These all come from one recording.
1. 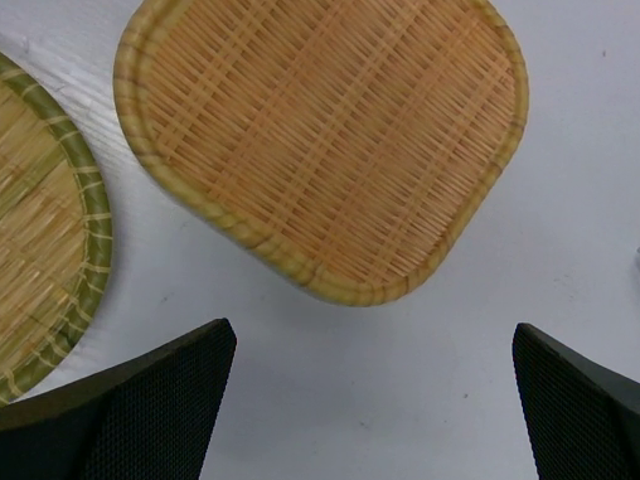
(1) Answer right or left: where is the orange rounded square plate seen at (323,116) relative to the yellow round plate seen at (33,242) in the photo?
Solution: Right
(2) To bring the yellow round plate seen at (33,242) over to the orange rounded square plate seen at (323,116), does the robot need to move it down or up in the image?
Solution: Up
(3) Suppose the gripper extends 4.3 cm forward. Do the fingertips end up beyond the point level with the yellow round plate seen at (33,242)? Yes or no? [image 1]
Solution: No
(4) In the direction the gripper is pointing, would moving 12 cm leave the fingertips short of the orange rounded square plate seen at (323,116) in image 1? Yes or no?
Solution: Yes
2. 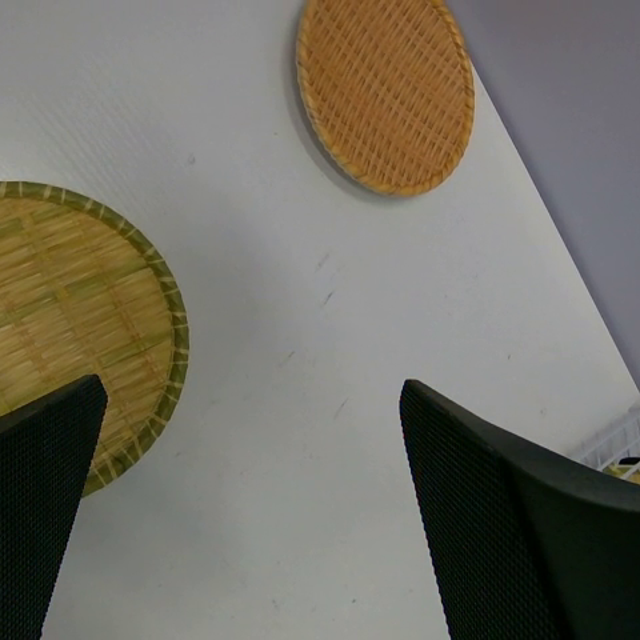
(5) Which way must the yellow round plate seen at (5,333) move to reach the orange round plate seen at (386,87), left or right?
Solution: Right
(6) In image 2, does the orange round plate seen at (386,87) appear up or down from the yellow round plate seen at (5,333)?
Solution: Up
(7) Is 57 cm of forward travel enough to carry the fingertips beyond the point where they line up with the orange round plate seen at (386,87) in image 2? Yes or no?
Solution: Yes
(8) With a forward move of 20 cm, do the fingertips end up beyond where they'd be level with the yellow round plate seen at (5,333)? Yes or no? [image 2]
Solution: Yes
